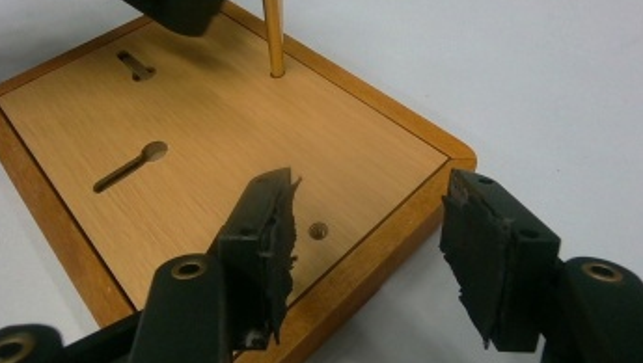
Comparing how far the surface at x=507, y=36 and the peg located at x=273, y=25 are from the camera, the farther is the surface at x=507, y=36.
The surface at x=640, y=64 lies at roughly 0.190 m from the camera.
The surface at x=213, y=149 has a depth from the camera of 0.145 m.
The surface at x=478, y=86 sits 0.187 m from the camera.
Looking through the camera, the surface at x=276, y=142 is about 0.145 m away.
